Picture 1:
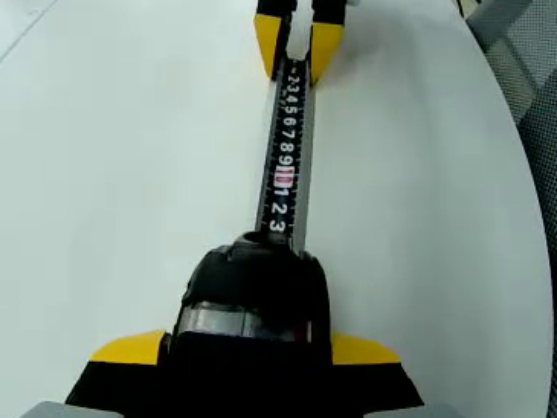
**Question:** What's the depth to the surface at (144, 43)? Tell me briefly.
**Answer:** Close to 26.5 centimeters.

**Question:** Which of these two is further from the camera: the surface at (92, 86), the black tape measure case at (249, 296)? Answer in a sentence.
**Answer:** The surface at (92, 86), it's more distant.

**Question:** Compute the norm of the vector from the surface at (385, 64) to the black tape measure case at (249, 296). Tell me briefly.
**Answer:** 24.8 centimeters or so.

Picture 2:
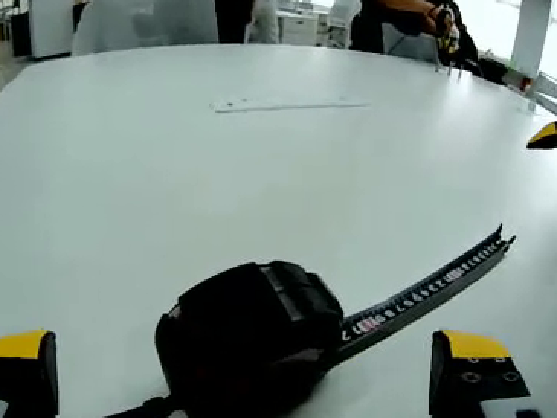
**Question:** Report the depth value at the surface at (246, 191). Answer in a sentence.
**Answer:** It's about 32.8 centimeters away.

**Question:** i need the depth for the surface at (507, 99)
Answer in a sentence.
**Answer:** The camera is 115.8 centimeters from the surface at (507, 99).

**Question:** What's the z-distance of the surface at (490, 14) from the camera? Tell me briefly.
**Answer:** Around 412.3 centimeters.

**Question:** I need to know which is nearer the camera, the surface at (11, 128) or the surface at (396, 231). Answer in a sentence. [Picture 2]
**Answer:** I'd say the surface at (396, 231).

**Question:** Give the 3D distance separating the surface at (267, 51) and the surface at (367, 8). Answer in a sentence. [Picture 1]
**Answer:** I get 16.9 centimeters.

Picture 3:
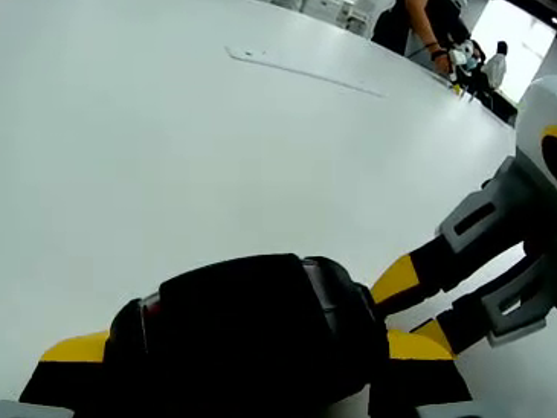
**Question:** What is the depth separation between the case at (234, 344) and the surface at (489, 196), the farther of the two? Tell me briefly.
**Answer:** Approximately 8.7 centimeters.

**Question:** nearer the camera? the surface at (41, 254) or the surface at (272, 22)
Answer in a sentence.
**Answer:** The surface at (41, 254) is closer.

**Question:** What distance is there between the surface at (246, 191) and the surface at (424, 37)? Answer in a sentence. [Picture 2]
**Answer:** I get 154.8 centimeters.

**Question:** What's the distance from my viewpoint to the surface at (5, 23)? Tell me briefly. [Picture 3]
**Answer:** Close to 28.1 centimeters.

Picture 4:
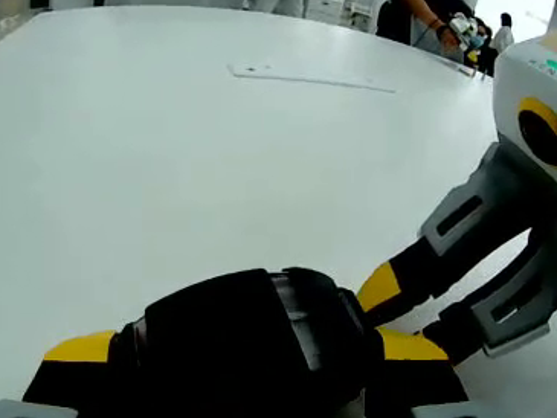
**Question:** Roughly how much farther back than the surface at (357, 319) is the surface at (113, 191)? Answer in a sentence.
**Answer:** The surface at (113, 191) is 12.7 centimeters farther back.

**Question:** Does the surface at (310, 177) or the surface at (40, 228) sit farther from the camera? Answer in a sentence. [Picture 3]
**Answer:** The farther one is the surface at (310, 177).

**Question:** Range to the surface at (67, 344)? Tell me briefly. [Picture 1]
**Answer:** 14.9 centimeters, roughly.

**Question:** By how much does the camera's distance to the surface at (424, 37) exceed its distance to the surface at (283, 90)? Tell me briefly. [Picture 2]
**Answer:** Approximately 73.0 centimeters.

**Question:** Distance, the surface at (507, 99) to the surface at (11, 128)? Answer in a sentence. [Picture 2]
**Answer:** The distance is about 174.3 centimeters.

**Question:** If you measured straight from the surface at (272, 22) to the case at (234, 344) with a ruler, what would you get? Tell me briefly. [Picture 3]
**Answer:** Straight line: 81.0 centimeters.

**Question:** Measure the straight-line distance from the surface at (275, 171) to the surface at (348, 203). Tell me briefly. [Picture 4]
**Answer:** About 7.0 centimeters.

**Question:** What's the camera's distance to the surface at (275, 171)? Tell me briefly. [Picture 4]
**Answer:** Close to 28.1 centimeters.

